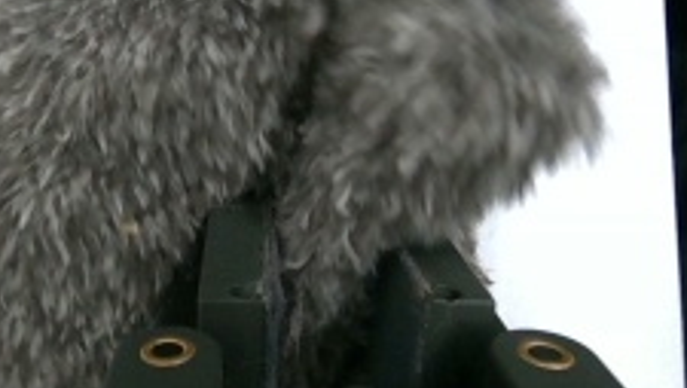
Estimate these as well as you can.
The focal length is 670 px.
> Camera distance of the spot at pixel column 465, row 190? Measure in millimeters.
89 mm
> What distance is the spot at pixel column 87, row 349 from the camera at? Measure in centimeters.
8.5 cm
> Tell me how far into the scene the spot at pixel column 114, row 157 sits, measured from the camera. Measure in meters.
0.090 m
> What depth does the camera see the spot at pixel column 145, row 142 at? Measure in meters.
0.090 m
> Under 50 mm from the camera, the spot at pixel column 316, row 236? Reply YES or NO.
NO
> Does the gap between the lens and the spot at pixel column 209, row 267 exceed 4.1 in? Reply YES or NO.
NO
